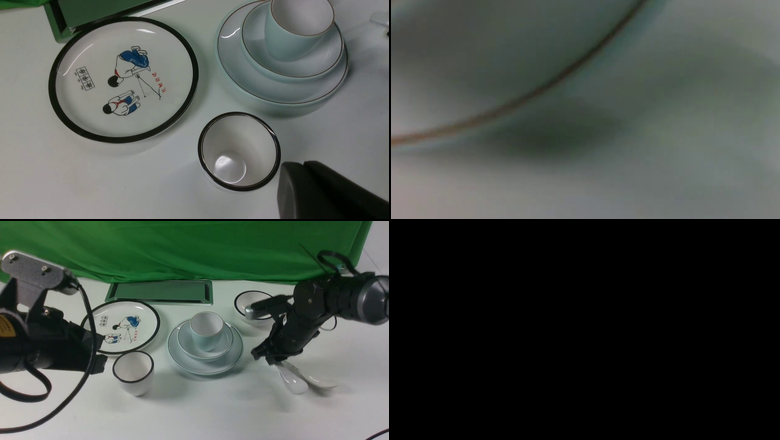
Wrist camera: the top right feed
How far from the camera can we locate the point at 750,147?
0.479 feet

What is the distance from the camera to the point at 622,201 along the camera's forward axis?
153 millimetres

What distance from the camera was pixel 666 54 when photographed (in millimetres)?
143

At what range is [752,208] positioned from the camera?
15.0cm

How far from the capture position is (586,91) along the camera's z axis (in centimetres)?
14.8

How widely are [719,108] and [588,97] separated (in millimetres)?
34

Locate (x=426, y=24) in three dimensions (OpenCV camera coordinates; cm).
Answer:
(-3.7, -2.0, 13.9)

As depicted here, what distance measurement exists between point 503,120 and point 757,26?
0.07 metres

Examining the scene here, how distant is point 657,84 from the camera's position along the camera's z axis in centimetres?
14.5

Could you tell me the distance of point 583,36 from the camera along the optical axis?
0.461ft

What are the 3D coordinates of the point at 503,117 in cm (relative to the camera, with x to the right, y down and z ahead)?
(-2.1, 0.2, 15.1)

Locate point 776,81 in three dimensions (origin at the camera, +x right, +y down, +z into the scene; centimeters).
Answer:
(4.9, -0.7, 14.1)

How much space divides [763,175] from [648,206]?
3.3cm

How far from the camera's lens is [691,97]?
0.476 feet

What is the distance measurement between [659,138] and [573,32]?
3.6cm

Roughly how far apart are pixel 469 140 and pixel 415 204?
2.3 centimetres

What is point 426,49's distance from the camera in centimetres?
14.0

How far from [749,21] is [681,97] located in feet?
0.09
